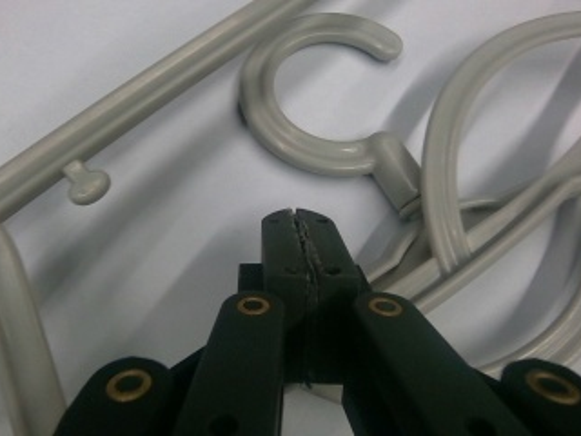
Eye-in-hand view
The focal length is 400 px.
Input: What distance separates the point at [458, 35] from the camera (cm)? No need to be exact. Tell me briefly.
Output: Somewhere near 15 centimetres.
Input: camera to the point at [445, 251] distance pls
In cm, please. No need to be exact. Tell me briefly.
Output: About 10 centimetres from the camera.
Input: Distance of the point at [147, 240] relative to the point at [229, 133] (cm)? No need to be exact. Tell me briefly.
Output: The distance is about 4 centimetres.
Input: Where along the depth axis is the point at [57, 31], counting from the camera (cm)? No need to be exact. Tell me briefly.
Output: Roughly 14 centimetres.
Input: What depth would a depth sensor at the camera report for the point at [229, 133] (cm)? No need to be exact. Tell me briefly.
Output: I'd say 13 centimetres.
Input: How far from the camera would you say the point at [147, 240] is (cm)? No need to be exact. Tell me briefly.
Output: I'd say 12 centimetres.
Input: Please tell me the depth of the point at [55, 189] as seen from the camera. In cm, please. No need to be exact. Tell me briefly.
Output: The camera is 12 centimetres from the point at [55, 189].
